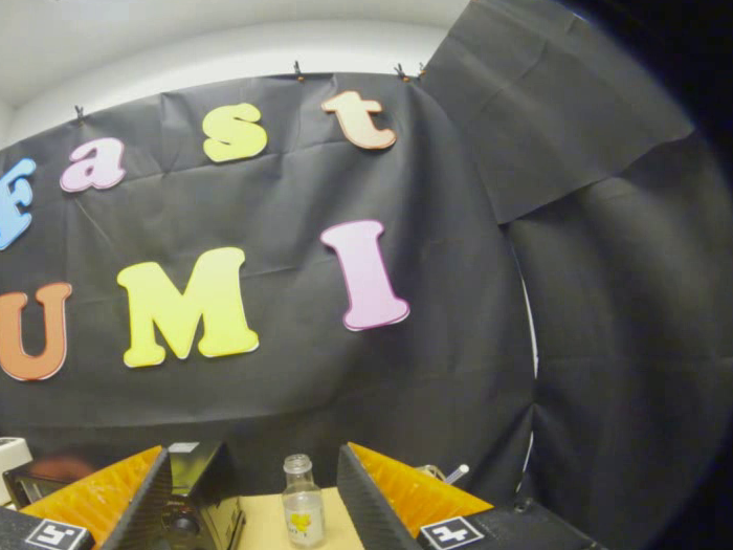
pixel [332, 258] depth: 87.0 centimetres
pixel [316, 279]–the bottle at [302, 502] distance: 58.8 centimetres
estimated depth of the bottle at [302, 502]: 37.0 centimetres
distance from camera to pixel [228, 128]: 93.6 centimetres
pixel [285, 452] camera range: 68.5 centimetres
